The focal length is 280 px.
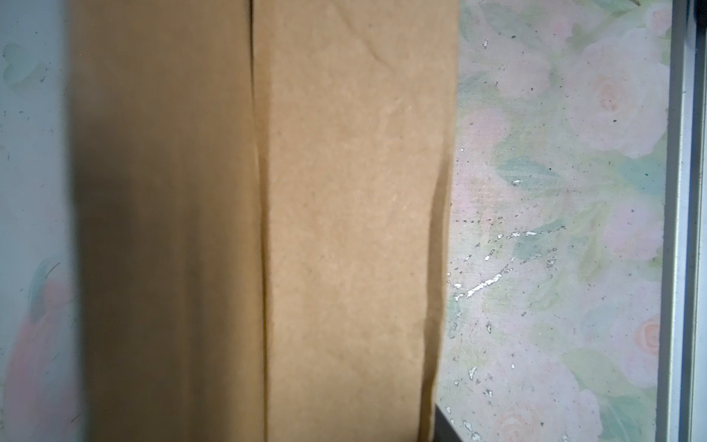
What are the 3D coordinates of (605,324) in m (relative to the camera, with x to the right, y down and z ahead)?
(0.208, 0.080, 0.233)

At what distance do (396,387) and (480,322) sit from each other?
199 millimetres

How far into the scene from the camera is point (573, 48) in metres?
0.25

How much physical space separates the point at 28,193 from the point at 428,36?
13.72 inches

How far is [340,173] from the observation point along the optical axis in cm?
6.2

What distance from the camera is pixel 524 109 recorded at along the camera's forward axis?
24.2cm

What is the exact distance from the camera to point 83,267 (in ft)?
0.76

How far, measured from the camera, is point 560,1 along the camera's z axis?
0.813 feet

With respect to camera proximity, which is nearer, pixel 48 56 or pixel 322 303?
pixel 322 303

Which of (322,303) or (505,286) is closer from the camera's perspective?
(322,303)

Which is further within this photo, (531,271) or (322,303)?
(531,271)

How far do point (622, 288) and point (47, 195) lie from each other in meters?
0.50

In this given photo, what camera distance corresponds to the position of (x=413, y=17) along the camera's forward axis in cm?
6.4

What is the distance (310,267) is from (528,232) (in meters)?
0.23

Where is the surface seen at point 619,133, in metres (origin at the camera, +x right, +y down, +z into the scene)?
(0.219, -0.066, 0.242)

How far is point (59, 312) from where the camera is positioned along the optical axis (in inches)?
9.09

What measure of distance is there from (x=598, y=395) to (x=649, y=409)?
0.04 m

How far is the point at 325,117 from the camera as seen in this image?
0.06 m

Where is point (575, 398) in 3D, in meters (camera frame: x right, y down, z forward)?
(0.184, 0.138, 0.229)

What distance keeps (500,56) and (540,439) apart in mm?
299

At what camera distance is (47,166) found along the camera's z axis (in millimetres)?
238
